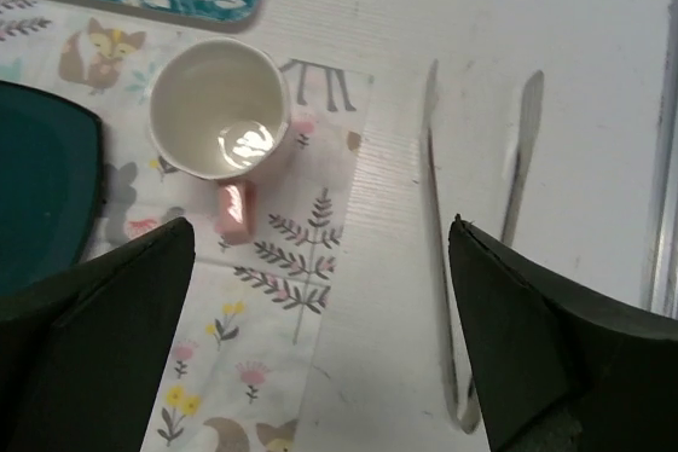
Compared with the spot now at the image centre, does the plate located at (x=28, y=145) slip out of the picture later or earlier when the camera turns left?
Later
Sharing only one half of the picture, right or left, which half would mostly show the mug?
Left
